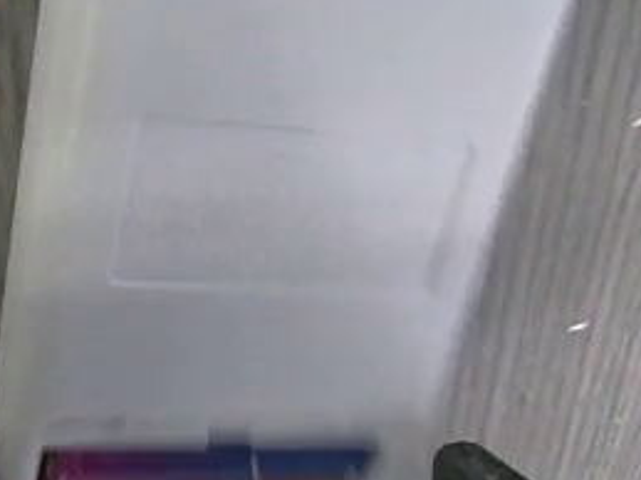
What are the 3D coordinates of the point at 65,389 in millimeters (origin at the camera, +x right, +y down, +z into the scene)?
(-29, 17, 120)

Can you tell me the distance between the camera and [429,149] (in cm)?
11.6

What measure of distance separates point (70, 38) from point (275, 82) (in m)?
0.020

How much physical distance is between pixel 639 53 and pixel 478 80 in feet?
0.141

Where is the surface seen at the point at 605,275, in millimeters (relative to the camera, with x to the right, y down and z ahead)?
(42, 6, 165)

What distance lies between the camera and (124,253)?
113 mm

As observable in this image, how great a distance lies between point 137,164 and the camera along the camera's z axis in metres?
0.108

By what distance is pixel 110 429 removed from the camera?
0.408 ft

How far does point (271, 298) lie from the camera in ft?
0.396

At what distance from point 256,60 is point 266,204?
1.6 cm

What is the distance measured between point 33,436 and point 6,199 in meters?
0.029

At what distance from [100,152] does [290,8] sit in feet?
0.076

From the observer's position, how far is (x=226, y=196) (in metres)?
0.112

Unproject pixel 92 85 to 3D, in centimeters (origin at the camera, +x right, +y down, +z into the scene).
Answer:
(-2.2, -1.5, 10.2)

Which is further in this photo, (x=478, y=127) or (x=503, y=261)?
(x=503, y=261)

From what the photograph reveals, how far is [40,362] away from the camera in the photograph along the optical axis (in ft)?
0.385

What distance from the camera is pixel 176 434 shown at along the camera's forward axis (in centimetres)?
12.8

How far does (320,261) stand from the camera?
0.120 metres
